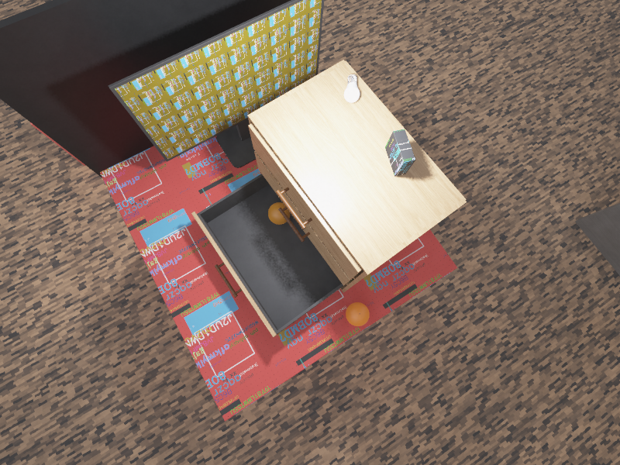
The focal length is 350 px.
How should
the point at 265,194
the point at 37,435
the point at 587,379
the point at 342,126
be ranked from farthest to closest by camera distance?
the point at 587,379, the point at 37,435, the point at 265,194, the point at 342,126

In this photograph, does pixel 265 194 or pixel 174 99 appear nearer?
pixel 174 99

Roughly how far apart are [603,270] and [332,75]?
207.9 cm

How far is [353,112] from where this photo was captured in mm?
926

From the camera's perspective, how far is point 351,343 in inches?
73.54

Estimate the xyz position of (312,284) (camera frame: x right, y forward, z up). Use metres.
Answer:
(0.009, 1.217, -0.181)

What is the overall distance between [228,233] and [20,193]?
160.0cm

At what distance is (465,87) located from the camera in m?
2.33

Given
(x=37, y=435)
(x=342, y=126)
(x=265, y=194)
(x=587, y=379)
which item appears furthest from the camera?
(x=587, y=379)

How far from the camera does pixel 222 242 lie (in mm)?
1244

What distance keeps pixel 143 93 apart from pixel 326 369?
1518 millimetres

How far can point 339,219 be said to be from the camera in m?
0.84

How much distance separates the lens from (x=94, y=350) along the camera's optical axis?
1.81 m

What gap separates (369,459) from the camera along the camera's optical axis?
5.657ft

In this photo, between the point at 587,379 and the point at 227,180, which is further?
the point at 587,379

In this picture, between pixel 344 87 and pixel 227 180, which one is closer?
pixel 344 87

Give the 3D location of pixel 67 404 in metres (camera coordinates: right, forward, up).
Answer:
(-1.214, 1.737, -0.862)

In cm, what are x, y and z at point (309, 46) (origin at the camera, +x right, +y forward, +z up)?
(-0.1, 109.2, 58.6)

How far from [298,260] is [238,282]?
0.802ft

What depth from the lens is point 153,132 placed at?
40.53 inches

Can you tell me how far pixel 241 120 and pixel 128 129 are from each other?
0.39 metres

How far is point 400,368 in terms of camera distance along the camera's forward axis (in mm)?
1844

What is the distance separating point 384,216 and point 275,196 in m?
0.55
